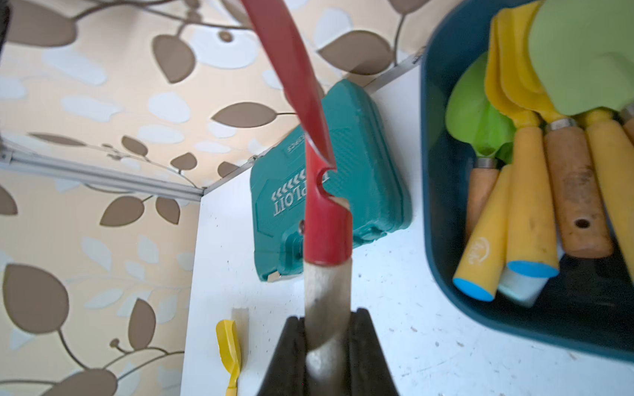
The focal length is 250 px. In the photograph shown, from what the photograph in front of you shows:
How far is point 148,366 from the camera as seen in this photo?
0.643m

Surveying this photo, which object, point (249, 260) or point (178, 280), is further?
point (178, 280)

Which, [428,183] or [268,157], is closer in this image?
[428,183]

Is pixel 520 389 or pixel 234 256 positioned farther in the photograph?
pixel 234 256

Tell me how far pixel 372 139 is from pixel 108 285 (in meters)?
0.702

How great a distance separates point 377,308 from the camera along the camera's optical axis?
0.290m

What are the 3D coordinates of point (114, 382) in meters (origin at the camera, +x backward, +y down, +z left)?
(-0.594, 0.389, 0.458)

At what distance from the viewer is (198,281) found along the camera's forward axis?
2.113 ft

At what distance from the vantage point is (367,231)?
25.9cm

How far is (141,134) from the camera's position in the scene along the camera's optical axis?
484mm

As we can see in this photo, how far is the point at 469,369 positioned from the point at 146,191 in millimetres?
784

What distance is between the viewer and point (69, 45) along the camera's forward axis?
303 mm

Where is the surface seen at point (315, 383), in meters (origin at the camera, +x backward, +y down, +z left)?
(-0.077, 0.051, 0.000)

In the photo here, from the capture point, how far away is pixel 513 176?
182mm

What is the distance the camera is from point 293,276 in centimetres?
38.8

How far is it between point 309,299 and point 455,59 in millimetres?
258

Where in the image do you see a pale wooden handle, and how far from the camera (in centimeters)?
(326, 285), 7.7 centimeters

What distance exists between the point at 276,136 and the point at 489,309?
1.386 ft
